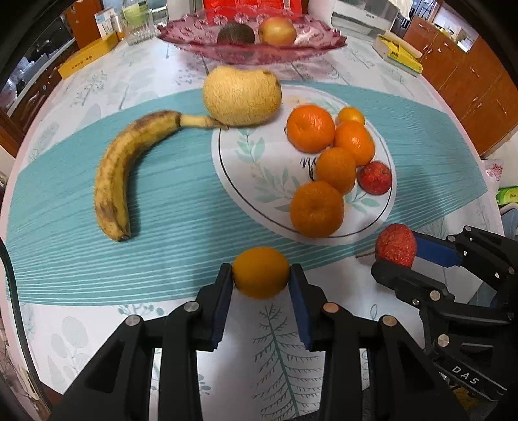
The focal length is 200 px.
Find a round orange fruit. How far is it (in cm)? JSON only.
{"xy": [317, 203], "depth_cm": 12.8}
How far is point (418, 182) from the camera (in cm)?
18.8
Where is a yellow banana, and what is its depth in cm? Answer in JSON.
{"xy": [152, 127], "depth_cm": 14.9}
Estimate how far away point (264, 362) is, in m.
0.122
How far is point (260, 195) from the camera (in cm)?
16.2
